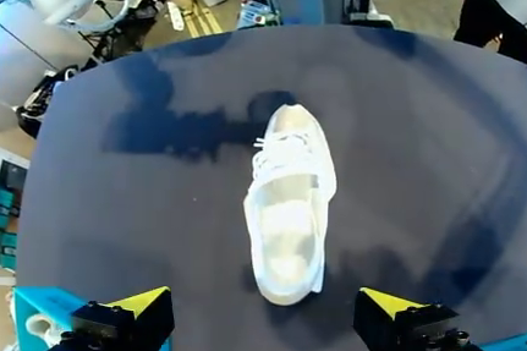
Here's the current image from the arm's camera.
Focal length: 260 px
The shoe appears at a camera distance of 29.8 cm.
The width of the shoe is 10.1 cm.
